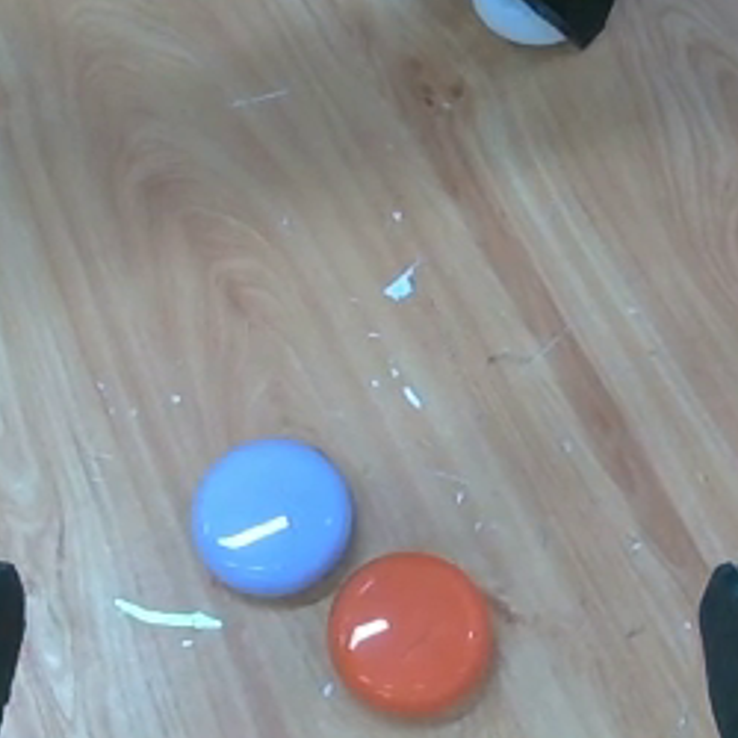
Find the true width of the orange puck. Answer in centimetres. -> ~4.8cm
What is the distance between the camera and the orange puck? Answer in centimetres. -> ~33.8cm
